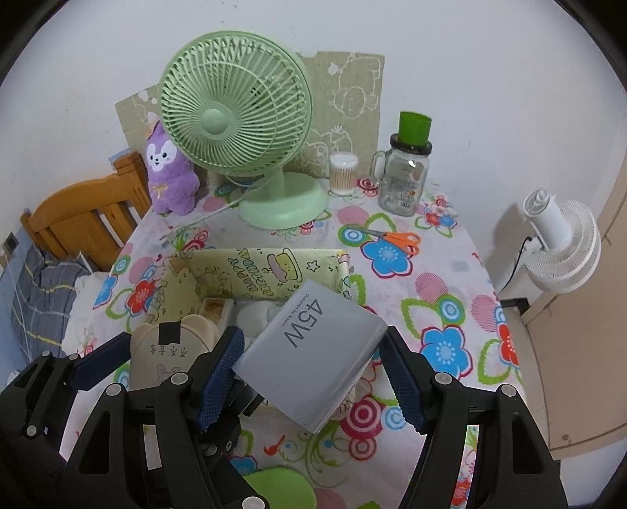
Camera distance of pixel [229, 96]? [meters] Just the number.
0.198

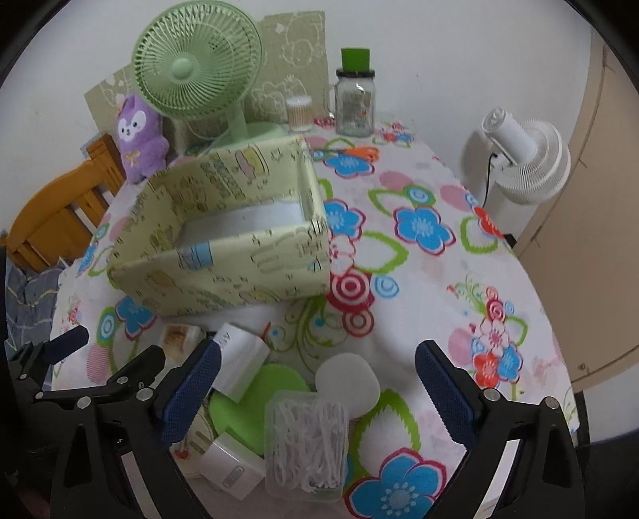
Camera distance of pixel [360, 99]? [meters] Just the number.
0.359

